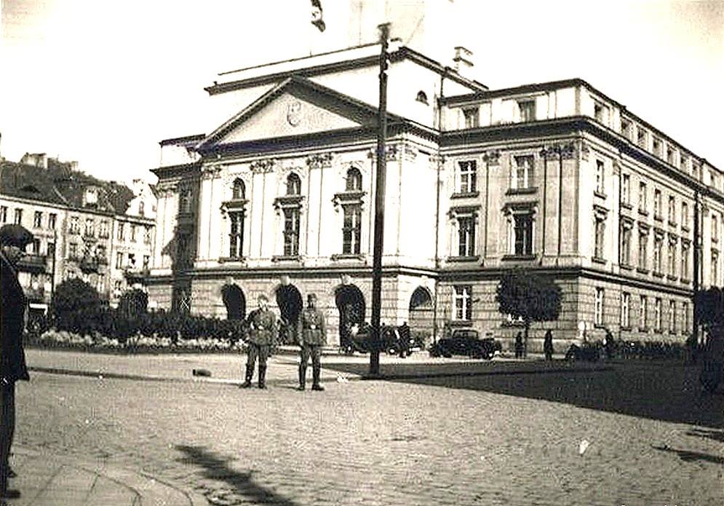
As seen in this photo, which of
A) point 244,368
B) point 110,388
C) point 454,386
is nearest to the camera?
point 110,388

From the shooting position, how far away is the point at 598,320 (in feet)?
158

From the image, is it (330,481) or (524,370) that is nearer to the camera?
(330,481)

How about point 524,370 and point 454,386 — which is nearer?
point 454,386

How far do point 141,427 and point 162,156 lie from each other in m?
57.7

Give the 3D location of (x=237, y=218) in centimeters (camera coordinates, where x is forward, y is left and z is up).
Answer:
(5669, 815, 224)

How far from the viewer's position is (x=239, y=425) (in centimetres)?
1091

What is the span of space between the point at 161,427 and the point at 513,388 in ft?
36.5

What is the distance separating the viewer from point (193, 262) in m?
60.4

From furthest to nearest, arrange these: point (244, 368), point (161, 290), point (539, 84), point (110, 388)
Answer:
point (161, 290), point (539, 84), point (244, 368), point (110, 388)

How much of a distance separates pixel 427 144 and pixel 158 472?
44.6 meters

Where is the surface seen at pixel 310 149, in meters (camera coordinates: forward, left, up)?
(52.78, 3.15, 6.30)

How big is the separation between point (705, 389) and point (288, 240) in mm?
36269

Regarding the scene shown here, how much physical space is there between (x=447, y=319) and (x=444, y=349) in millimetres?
10672

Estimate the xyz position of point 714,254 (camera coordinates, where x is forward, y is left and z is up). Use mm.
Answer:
(62938, -25675, -106)

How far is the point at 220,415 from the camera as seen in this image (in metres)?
12.0

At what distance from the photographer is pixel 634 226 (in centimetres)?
5334

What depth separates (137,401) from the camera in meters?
13.4

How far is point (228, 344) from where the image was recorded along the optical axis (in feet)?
115

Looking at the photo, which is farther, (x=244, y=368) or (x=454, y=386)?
(x=244, y=368)

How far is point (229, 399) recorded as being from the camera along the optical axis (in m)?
14.5

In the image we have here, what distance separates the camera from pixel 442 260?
51.2 metres

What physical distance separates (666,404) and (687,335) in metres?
47.5
